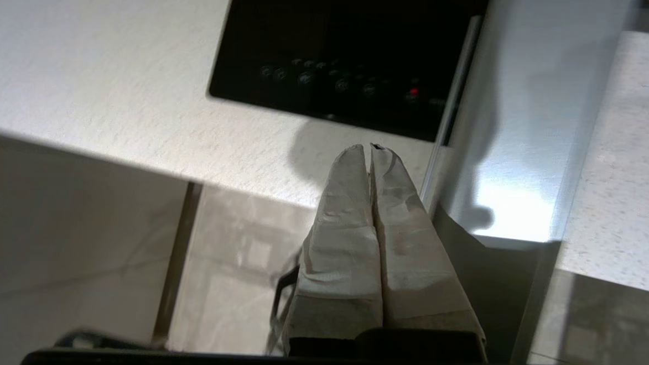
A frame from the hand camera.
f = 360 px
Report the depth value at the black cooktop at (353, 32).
It's roughly 0.391 m from the lens.

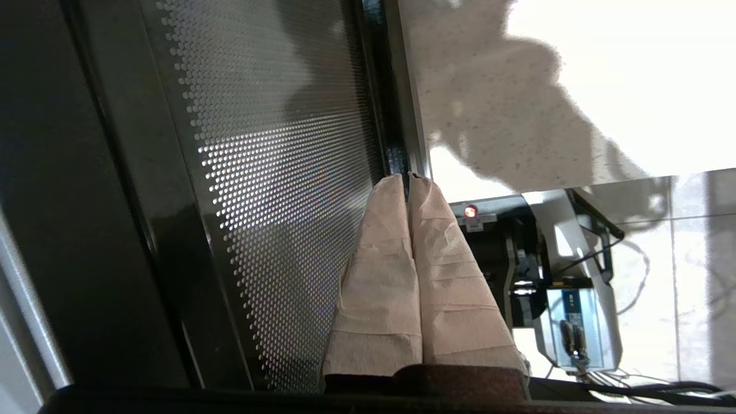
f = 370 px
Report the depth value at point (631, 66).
It's roughly 0.244 m from the lens.

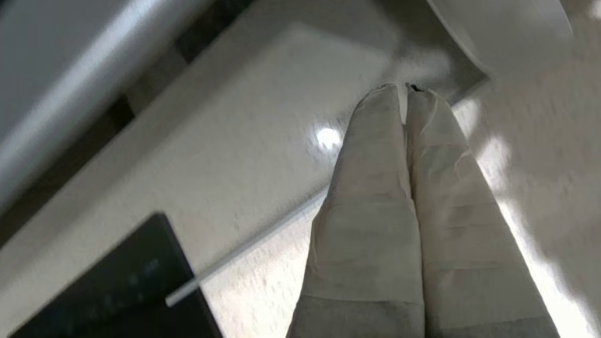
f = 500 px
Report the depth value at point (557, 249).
It's roughly 0.307 m from the lens.

